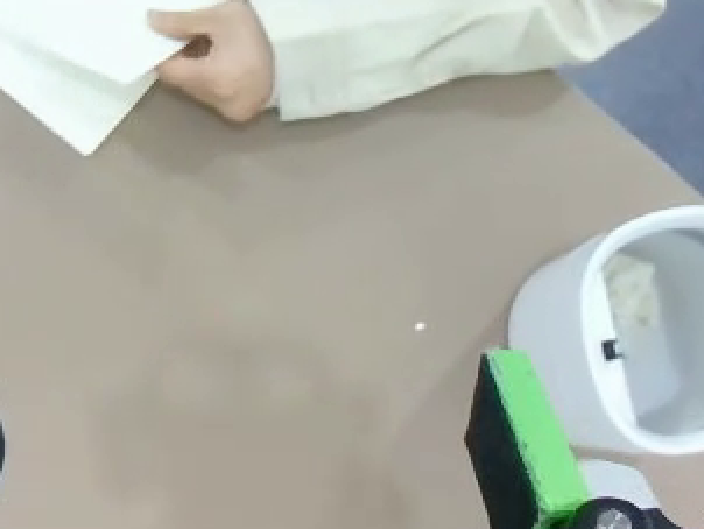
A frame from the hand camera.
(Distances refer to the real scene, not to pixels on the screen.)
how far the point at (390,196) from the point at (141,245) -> 0.170 metres
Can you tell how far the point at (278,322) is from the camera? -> 0.548 metres
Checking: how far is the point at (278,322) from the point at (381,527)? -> 0.150 metres
